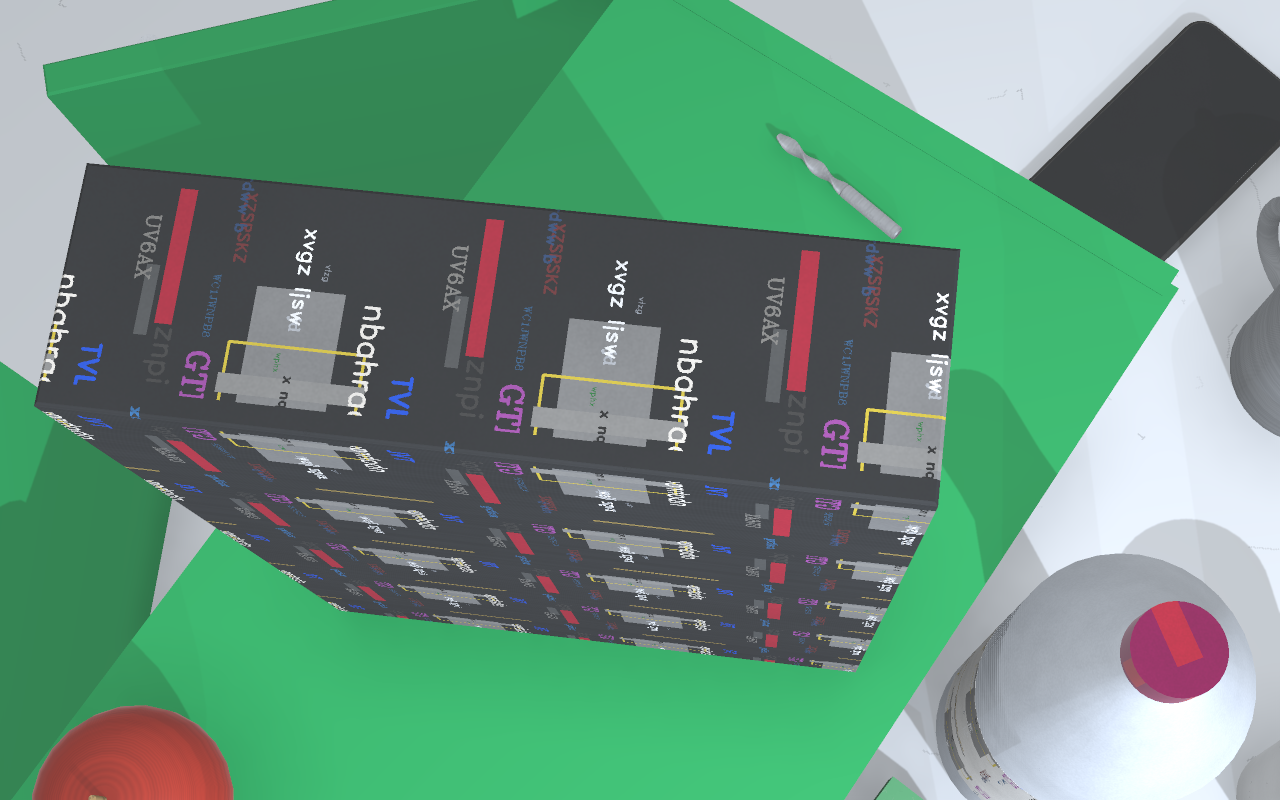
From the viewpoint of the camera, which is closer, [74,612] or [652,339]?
[652,339]

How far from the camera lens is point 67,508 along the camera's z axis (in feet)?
2.554

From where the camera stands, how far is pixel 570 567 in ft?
1.616

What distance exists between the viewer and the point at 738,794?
24.87 inches

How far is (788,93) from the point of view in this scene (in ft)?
2.292

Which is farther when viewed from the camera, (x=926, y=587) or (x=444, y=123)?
(x=444, y=123)

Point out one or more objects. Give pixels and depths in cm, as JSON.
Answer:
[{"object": "phone", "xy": [1171, 141], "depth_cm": 92.2}, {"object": "bottle", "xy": [1101, 689], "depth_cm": 59.0}]

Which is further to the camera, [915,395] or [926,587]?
[926,587]

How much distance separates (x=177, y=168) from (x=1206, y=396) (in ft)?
1.653

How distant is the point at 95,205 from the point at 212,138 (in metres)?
0.410

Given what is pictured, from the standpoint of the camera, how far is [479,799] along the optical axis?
636 millimetres

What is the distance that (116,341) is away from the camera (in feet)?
1.239

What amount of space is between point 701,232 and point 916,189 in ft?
1.068

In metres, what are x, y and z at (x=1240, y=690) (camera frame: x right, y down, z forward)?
(0.203, 0.098, 0.612)

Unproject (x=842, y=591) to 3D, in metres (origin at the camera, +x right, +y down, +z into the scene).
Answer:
(0.053, 0.050, 0.474)

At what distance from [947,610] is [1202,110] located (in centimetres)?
40.0

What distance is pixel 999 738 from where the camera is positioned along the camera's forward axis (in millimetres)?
671

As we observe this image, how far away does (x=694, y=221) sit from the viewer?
687 millimetres
